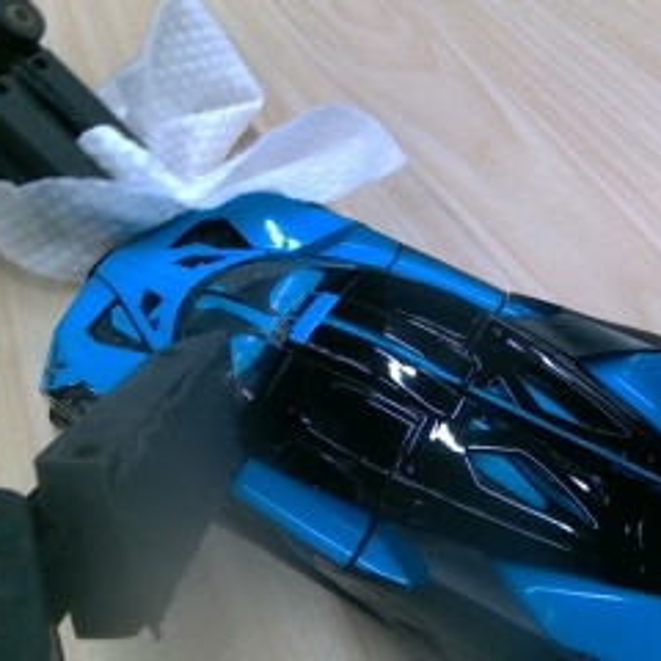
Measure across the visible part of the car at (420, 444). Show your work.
Physical span ≈ 6.2 cm
Edges: (361, 602), (482, 283)
Span in the image = √((482 − 361)² + (602 − 283)²) = 341 px
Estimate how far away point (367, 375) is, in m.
0.098
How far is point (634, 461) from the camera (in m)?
0.095
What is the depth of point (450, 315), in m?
0.109
